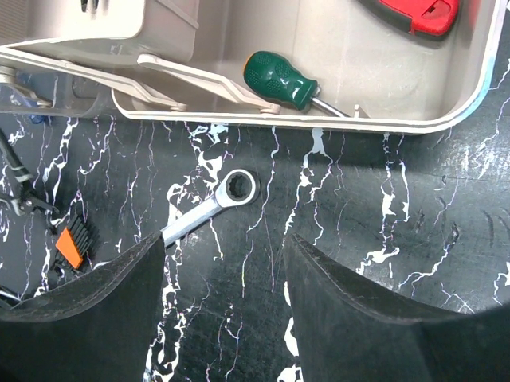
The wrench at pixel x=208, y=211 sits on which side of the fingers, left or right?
Left.
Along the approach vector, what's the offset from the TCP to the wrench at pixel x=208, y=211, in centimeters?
11.4cm.
